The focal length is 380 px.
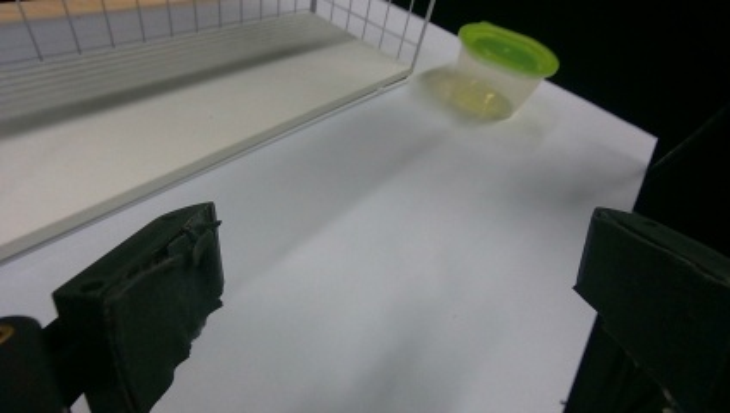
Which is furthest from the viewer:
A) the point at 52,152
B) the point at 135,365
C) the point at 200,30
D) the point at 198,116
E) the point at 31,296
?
the point at 200,30

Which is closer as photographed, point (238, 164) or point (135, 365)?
point (135, 365)

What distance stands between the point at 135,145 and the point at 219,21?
210mm

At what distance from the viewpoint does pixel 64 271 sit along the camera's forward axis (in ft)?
0.609

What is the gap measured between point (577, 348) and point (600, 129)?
0.310m

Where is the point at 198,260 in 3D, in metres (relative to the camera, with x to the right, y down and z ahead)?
(-0.035, 0.011, 0.079)

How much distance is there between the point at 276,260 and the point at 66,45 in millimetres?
267

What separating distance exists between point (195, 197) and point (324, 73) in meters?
0.182

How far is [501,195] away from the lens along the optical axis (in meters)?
0.304

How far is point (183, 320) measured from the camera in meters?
0.074

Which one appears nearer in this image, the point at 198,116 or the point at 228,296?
the point at 228,296

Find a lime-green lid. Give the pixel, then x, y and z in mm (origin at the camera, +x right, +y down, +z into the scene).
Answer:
(508, 49), at (147, -162, 380)

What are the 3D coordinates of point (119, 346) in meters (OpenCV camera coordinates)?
(-0.038, 0.022, 0.058)

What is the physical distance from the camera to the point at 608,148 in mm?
400

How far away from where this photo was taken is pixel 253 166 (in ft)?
0.875

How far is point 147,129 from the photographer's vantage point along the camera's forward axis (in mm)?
250

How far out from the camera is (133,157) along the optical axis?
23.1cm

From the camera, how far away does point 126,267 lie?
6.2 cm
